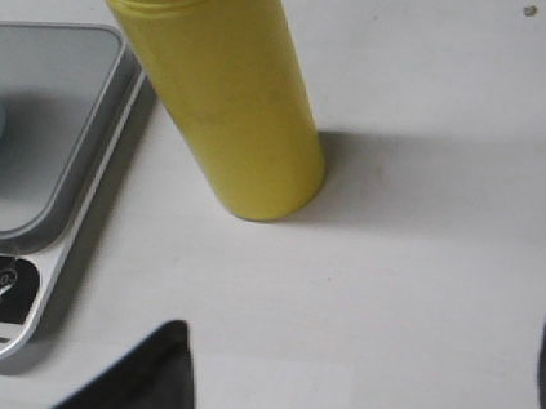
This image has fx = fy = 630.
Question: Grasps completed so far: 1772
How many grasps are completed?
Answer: 1772 grasps

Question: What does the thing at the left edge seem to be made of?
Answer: Metal or metallic-looking plastic

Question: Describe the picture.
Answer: A yellow cylinder stands on a pale surface beside a silver-grey object with a recessed top, with dark gripper parts at the edges.

Question: To aim at the spot at (213, 66), where should the TCP go, across and up or down?
Answer: left: 6.1 cm, up: 3.1 cm

Question: gripper pushed 18 cm where it points... still short of the spot at (213, 66)? (Y/N)
Answer: N

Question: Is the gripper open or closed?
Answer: The gripper looks open.

